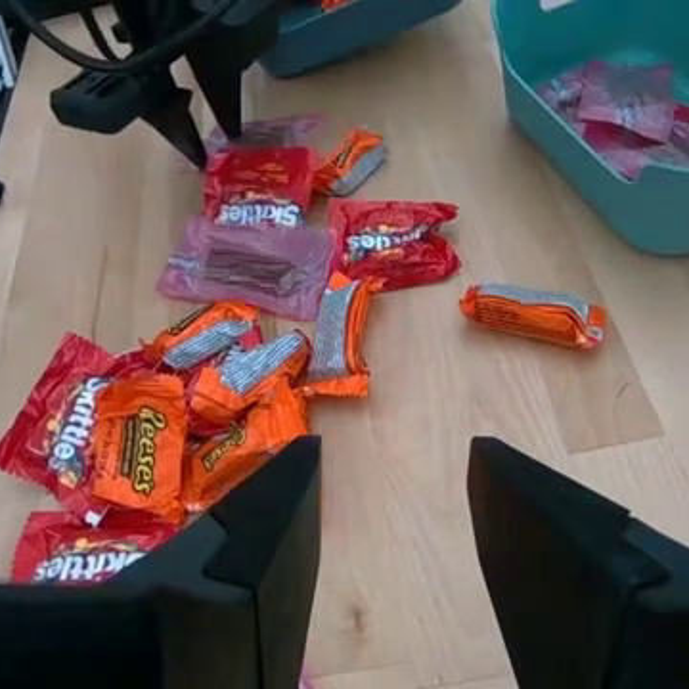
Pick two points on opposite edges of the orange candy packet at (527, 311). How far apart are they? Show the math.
True span ≈ 7.6 cm
Edges: (463, 296), (603, 329)
Apparent span = √((603 - 463)² + (329 - 296)²) = 144 px
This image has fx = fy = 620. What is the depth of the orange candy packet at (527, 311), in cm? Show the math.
Distance = focal length · true span / apparent span = 620 · 7.6 / 144 = 32.7 cm
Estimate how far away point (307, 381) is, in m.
0.338
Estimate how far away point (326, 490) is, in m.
0.314
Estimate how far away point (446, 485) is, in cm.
30.5
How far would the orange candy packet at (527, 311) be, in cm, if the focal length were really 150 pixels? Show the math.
Distance = focal length · true span / apparent span = 150 · 7.6 / 144 = 7.9 cm
